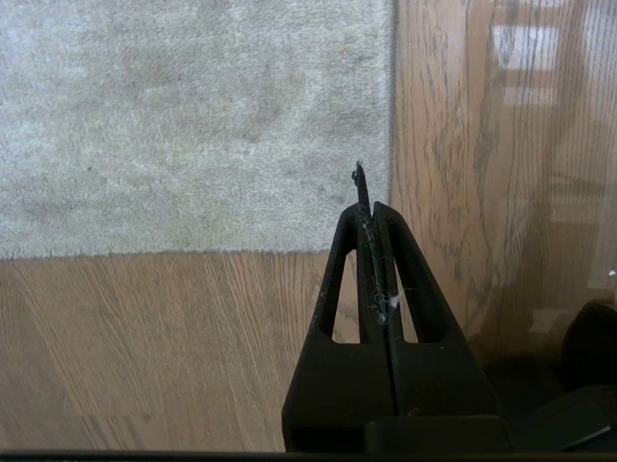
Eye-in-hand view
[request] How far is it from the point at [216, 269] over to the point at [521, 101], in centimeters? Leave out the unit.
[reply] 40.5
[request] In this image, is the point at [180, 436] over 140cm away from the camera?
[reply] no
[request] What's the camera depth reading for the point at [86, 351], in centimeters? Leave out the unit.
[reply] 62.7
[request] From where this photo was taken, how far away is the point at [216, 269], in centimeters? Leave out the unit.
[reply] 54.0
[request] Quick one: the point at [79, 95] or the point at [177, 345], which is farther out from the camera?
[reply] point at [177, 345]
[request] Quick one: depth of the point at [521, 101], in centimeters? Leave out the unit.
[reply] 42.4
